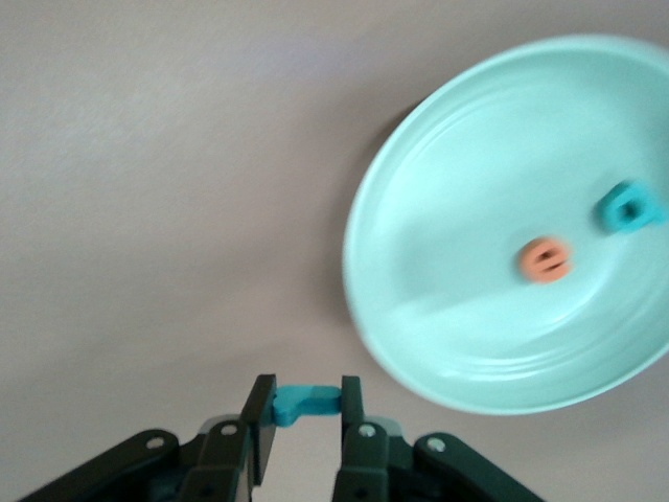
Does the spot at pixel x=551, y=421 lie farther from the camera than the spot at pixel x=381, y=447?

yes

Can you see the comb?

no

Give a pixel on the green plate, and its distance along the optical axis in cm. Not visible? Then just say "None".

x=502, y=178, 21.1 cm

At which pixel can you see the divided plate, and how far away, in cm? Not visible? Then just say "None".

None

